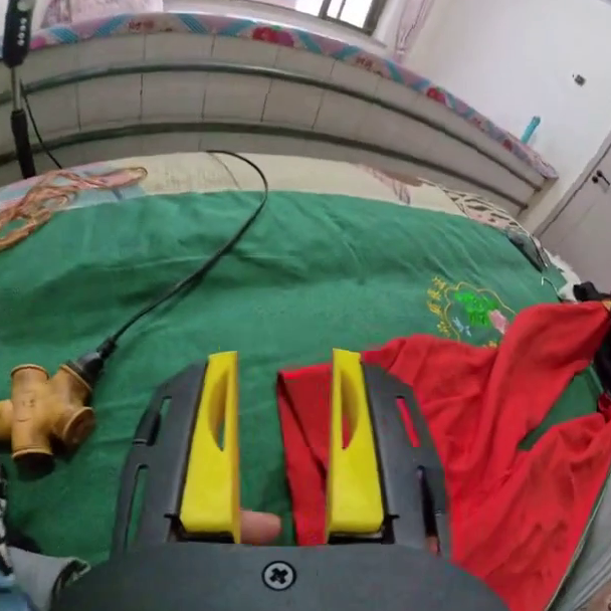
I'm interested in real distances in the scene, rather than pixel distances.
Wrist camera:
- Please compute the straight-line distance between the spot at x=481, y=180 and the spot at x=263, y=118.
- roughly 152.5 cm
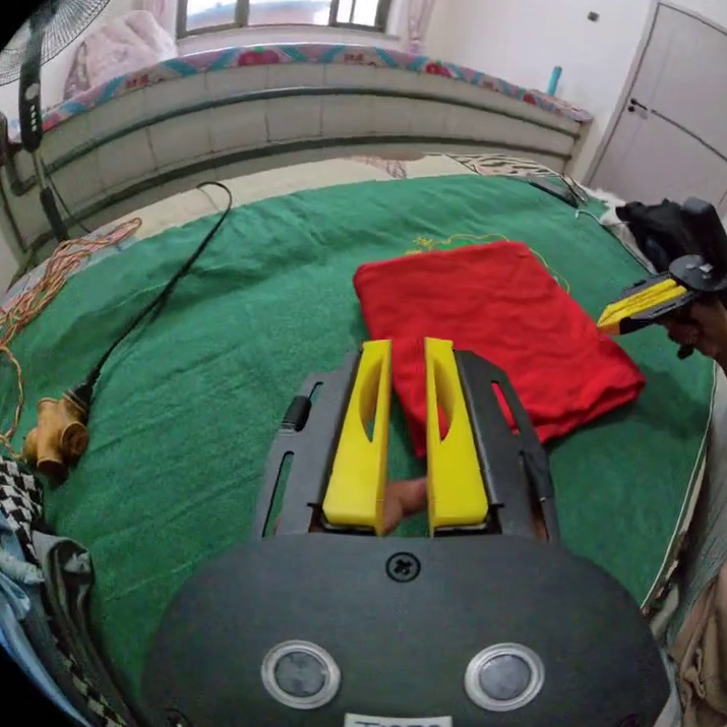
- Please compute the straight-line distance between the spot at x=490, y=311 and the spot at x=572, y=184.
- roughly 93.8 cm
